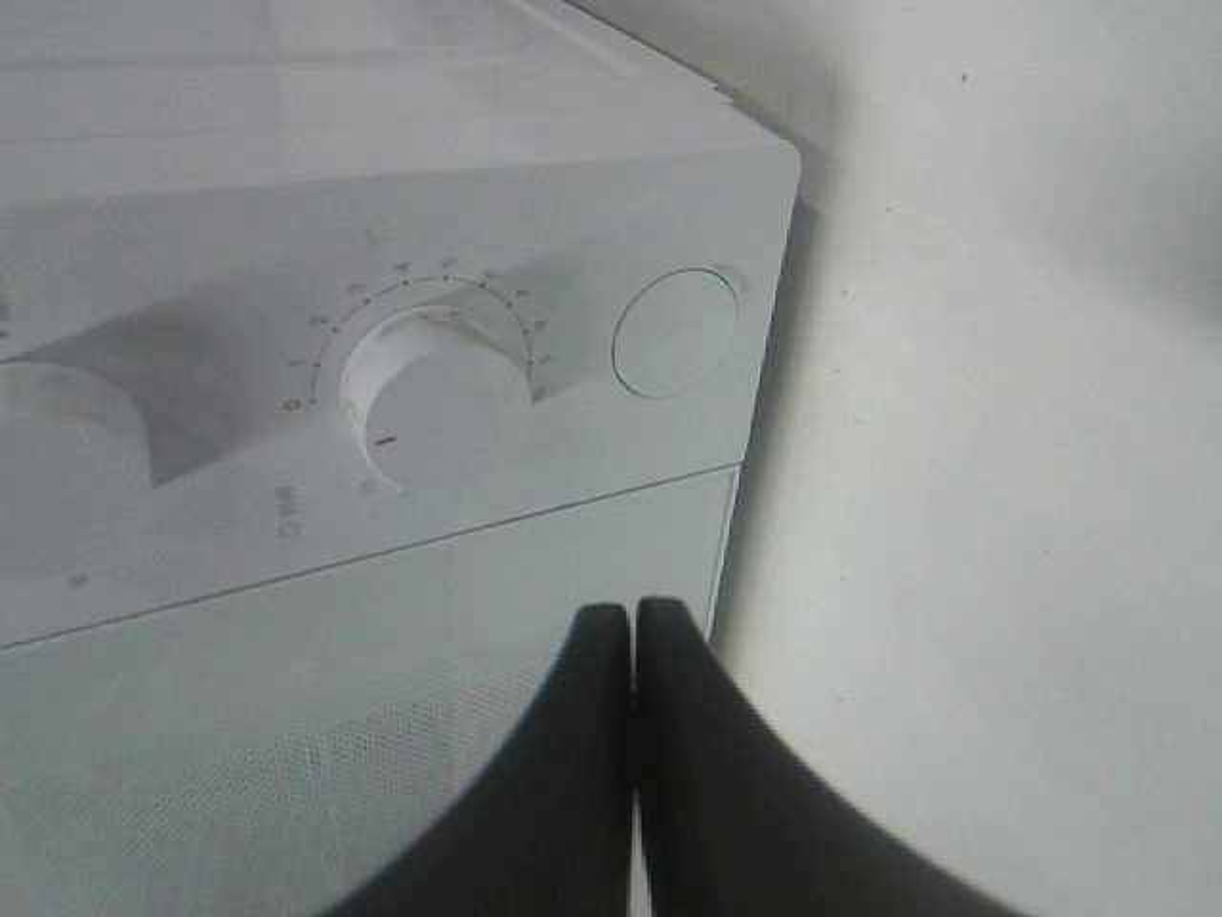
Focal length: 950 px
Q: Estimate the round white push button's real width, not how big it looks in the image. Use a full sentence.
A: The width across the round white push button works out to 3.5cm.
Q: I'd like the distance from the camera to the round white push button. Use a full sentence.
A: The camera sees the round white push button at a depth of 22.9cm.
